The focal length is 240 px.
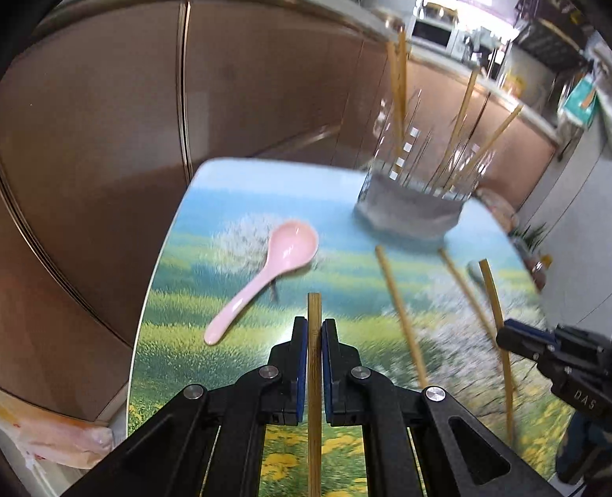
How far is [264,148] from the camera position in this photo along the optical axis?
47.9 cm

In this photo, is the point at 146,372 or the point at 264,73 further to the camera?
the point at 264,73

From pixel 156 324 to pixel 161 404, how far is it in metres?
0.07

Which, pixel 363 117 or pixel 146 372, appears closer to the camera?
pixel 146 372

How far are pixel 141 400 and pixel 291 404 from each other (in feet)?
0.54

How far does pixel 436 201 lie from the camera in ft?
0.87

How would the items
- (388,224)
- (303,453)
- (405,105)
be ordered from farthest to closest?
(388,224) → (405,105) → (303,453)

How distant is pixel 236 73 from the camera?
0.30 m

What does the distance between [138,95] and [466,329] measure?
1.573ft

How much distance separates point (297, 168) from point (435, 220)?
0.23 meters

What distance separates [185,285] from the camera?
8.40 inches

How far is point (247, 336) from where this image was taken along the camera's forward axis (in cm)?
19.3

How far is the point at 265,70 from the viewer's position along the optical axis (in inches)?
13.38

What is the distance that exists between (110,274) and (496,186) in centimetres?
151.7

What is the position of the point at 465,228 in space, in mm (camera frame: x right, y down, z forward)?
(281, -38, 364)

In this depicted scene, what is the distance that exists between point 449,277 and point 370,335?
15.2 centimetres

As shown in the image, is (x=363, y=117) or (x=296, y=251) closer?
(x=296, y=251)

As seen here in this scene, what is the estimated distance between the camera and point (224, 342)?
185 millimetres

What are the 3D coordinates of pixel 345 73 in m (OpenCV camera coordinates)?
(0.104, -0.490, 0.545)

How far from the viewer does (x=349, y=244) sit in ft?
0.94

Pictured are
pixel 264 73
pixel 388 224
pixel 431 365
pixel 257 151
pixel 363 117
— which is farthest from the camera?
pixel 363 117

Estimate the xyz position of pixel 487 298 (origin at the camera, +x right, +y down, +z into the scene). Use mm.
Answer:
(253, 66, 266)

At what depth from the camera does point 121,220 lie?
10.59 inches
